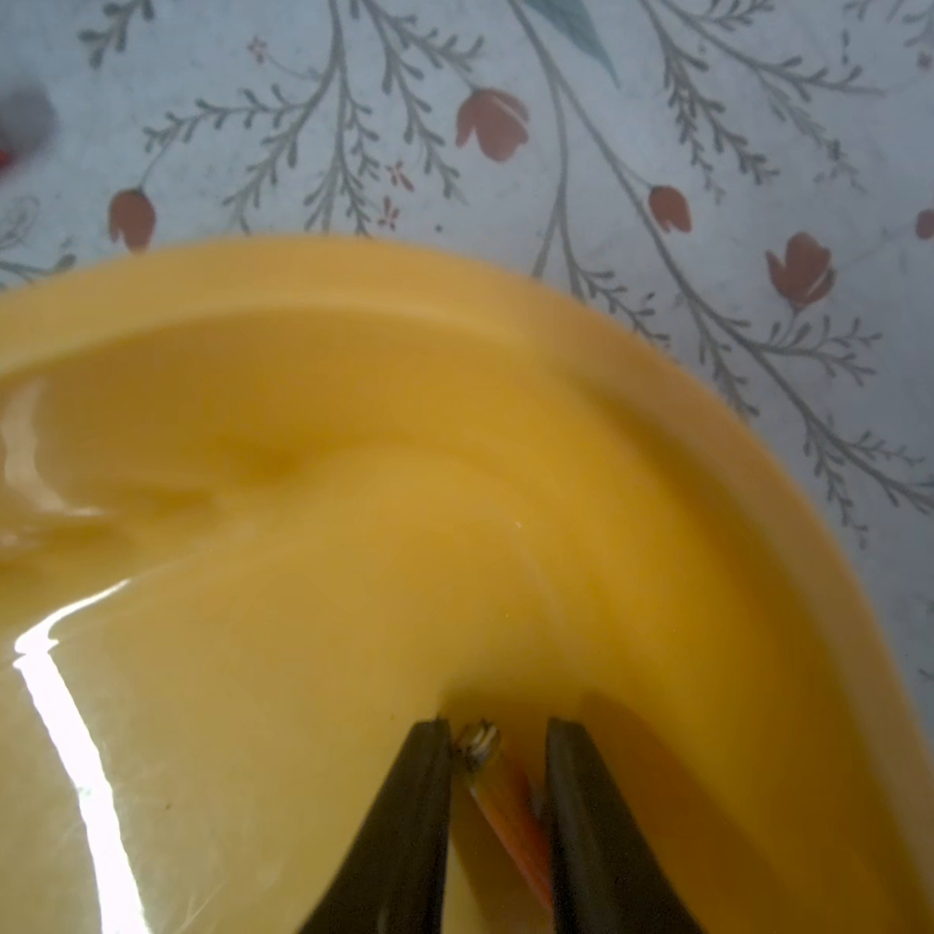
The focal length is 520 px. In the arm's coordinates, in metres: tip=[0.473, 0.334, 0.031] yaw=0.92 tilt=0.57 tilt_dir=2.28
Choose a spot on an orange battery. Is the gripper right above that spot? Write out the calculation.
Orange battery: at (503, 797)
Spot straight below the gripper: (496, 745)
Error right in the picture ≈ 0.001 m
Error up in the picture ≈ -0.009 m
Picture right, in the arm's axes = (cos(yaw), sin(yaw)) = (cos(0.92), sin(0.92)) = (0.606, 0.796)
Picture up, in the arm's axes = (-sin(yaw), cos(yaw)) = (-0.796, 0.606)
Move = error right × picture right + error up × picture up = 0.001 × (0.606, 0.796) + (-0.009) × (-0.796, 0.606) = (0.008, -0.005) m
Target = tip + move = (0.473, 0.334) + (0.008, -0.005) = (0.481, 0.329) m
Distance to move = √(0.008² + (-0.005)²) = 0.009 m
Lined up (within 0.02 m)? 0.009 < 0.02, so yes
